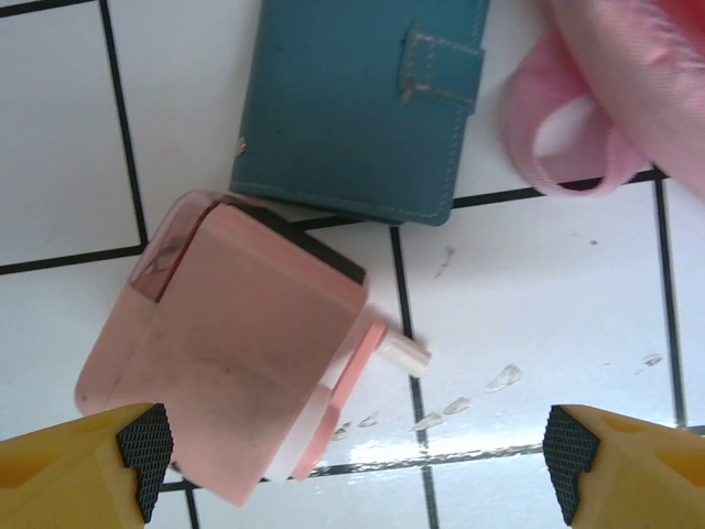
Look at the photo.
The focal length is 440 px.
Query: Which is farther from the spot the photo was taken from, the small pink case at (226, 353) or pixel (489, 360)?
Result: pixel (489, 360)
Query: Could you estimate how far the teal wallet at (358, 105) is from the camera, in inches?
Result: 5.7 in
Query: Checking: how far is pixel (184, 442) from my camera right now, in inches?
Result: 4.8 in
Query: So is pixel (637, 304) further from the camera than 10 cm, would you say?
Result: yes
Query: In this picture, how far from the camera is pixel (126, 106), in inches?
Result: 6.7 in
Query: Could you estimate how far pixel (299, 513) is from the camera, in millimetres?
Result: 179 mm
